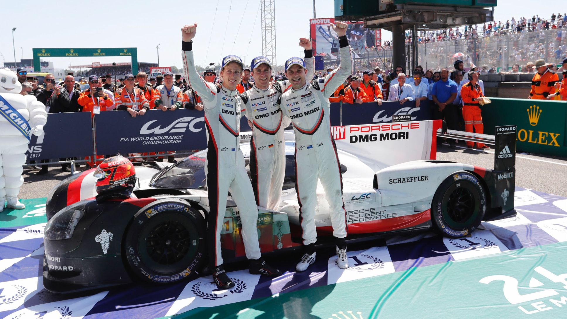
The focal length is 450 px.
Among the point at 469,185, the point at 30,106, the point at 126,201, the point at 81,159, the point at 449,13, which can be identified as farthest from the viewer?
the point at 449,13

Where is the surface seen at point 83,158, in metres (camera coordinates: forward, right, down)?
(8.70, -3.84, -0.01)

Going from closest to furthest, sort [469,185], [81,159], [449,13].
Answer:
[469,185]
[81,159]
[449,13]

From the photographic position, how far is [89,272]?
3582 mm

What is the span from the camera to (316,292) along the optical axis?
12.1 feet

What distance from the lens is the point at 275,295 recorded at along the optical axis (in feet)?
12.0

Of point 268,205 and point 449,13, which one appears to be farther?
point 449,13

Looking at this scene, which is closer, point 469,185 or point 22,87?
point 469,185

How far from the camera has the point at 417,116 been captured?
11.3 metres

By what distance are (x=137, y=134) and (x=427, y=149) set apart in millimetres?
5684

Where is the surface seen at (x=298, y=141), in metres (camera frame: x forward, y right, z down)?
(4.20, 0.14, -0.17)

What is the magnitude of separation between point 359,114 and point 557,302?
7532 mm

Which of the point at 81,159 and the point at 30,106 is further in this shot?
the point at 81,159

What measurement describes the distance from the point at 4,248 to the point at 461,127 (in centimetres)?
991

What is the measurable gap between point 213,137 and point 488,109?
31.2 ft

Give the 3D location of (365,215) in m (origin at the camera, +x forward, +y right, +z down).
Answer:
(4.46, 0.81, 0.55)

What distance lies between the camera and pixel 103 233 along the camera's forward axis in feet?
11.7

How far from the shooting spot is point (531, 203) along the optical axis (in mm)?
6047

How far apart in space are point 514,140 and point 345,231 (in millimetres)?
2202

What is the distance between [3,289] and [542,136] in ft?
33.5

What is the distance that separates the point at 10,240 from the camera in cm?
510

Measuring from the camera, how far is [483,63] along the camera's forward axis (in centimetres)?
1988

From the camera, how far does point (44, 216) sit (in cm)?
602
